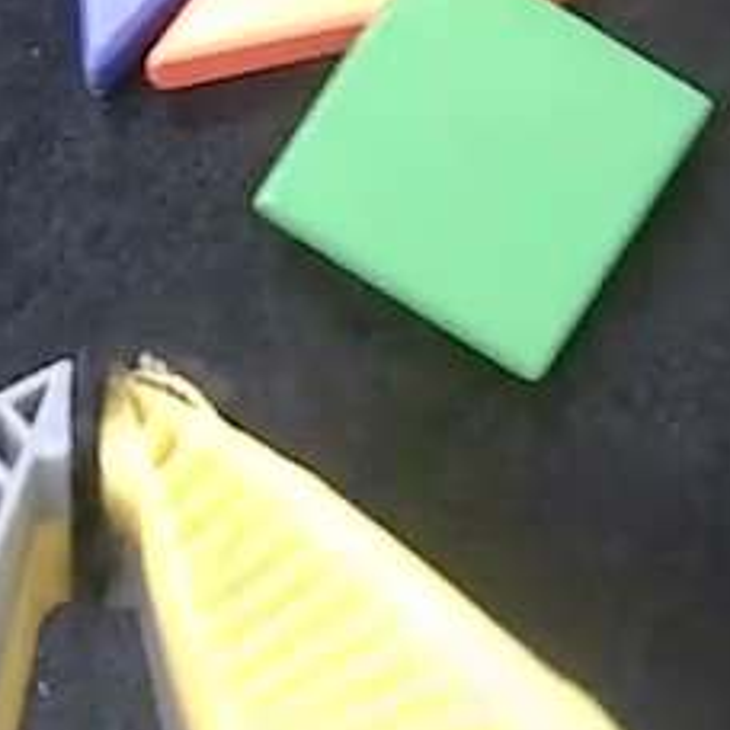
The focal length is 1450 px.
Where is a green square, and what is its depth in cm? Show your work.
Position in the image: (481, 158)
Edge pixels: (391, 300), (573, 13)
Span in pixels = √((573 − 391)² + (300 − 13)²) = 340 px
Actual span ≈ 3.5 cm
Depth = focal length × actual span / span in pixels = 1450 × 3.5 / 340 = 14.9 cm
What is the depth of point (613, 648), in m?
0.149
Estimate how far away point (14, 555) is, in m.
0.113
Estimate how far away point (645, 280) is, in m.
0.159
